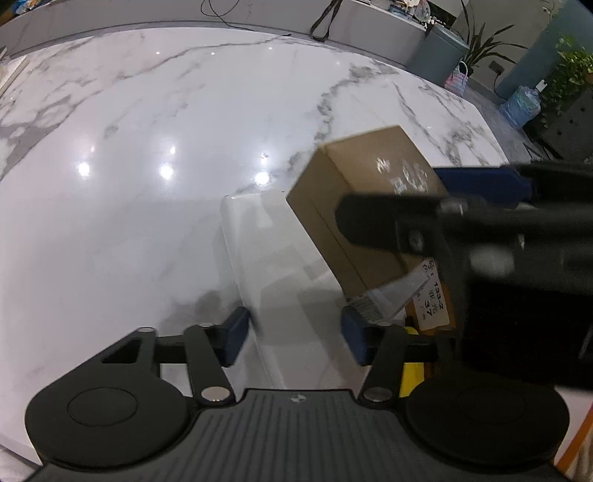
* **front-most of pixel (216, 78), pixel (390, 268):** Pixel (390, 268).
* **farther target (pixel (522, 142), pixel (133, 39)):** Pixel (522, 142).
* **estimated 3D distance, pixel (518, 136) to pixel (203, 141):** 257.6 cm.
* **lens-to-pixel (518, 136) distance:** 165.9 cm.
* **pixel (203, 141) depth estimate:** 23.0 cm.
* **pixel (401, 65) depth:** 140.0 cm.
